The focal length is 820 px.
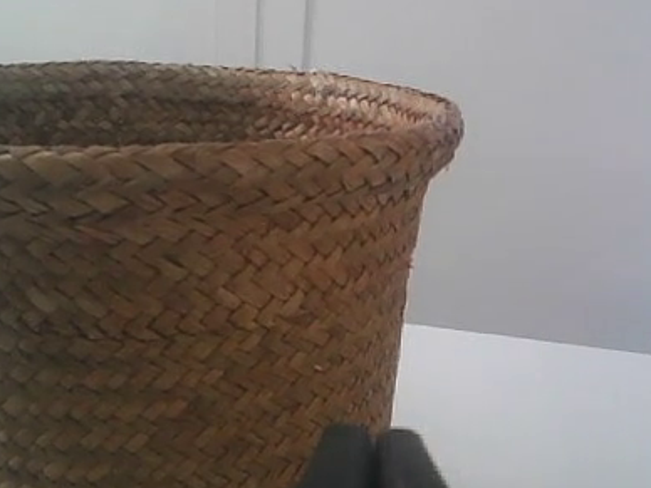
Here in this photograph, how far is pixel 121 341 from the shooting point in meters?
0.266

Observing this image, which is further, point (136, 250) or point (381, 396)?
point (381, 396)

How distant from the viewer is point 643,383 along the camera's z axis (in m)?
0.641

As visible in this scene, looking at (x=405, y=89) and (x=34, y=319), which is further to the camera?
(x=405, y=89)

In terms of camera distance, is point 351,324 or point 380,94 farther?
point 380,94

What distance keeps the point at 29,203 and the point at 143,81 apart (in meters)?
0.239

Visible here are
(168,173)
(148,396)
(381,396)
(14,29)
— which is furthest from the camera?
(14,29)

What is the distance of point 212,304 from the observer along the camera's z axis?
0.871 feet

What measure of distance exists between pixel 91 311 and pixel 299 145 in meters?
0.082

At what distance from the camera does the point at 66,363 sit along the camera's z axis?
0.270 meters

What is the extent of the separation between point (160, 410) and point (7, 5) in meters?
0.747

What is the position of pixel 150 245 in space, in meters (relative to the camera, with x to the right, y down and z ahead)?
(-0.052, 0.001, 0.250)

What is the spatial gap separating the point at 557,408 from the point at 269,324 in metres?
0.384

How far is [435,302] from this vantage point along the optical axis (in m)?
0.894

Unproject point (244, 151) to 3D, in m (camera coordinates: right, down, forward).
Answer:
(-0.023, -0.027, 0.243)

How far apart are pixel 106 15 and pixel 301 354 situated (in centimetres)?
68.6

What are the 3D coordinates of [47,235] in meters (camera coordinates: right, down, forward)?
(-0.079, -0.002, 0.244)

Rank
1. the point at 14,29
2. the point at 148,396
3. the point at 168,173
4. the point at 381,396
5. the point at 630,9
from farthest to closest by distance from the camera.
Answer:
the point at 14,29, the point at 630,9, the point at 381,396, the point at 148,396, the point at 168,173

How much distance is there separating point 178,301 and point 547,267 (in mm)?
657

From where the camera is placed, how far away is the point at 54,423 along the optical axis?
0.926ft

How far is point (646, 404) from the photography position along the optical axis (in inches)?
23.90

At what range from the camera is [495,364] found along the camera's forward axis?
2.192 feet

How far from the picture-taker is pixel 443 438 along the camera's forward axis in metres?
0.553
